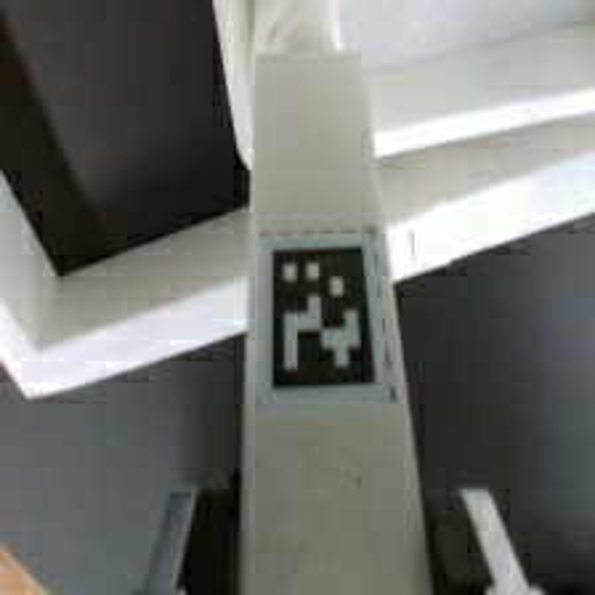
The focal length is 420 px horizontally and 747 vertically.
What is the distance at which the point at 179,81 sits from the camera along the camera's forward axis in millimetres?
185

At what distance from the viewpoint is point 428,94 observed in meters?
0.17

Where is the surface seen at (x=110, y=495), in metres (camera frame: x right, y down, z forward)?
(-0.152, 0.090, 0.333)

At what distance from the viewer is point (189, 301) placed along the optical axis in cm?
20.2

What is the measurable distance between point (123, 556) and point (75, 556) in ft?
0.14

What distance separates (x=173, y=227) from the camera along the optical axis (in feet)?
0.72

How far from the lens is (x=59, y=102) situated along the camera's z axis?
0.618 ft

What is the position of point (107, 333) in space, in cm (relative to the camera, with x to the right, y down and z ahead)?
(-9.7, 1.1, 21.0)

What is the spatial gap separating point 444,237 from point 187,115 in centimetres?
12.0

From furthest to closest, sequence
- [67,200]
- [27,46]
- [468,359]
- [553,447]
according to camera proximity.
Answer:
[553,447]
[468,359]
[67,200]
[27,46]

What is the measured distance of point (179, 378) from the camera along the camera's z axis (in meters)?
0.27

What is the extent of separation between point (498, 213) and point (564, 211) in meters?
0.03

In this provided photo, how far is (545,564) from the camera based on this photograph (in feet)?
1.29

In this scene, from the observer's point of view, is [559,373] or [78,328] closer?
[78,328]

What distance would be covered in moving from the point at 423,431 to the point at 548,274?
0.334ft

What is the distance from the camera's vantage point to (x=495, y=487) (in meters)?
0.33

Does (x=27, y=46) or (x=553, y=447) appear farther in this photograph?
(x=553, y=447)
